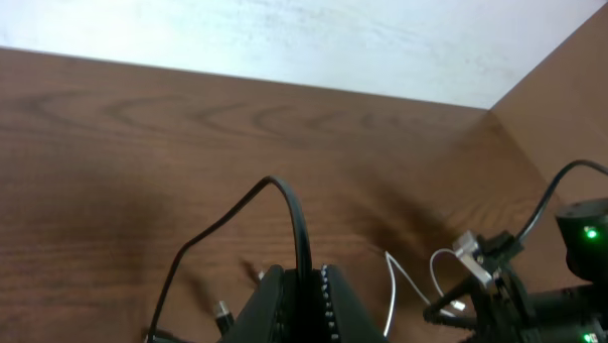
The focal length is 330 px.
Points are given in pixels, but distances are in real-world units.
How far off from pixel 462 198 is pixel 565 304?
0.376 metres

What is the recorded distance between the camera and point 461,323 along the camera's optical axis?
38.4 cm

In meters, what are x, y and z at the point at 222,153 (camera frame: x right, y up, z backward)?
(-0.115, 0.025, -0.465)

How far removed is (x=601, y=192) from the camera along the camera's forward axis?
0.778 meters

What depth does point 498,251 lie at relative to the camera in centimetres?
29.7

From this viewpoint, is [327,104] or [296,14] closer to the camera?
[296,14]

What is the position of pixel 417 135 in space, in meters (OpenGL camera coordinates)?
(0.251, 0.079, -0.723)

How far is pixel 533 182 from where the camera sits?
83.6cm

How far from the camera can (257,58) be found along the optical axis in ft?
1.827

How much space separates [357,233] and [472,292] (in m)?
0.166

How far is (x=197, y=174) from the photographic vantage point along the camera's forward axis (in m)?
0.427

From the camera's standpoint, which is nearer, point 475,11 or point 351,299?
point 351,299

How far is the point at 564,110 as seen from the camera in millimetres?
833

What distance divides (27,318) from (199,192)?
198 millimetres

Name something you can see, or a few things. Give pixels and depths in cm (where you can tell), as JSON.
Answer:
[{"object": "table", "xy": [80, 188], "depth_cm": 35.3}, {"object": "black cord", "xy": [285, 191]}, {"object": "white cable", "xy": [391, 310]}]

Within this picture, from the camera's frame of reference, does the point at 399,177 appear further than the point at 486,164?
No

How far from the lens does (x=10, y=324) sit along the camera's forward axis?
269 millimetres

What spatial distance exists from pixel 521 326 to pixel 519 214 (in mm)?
520
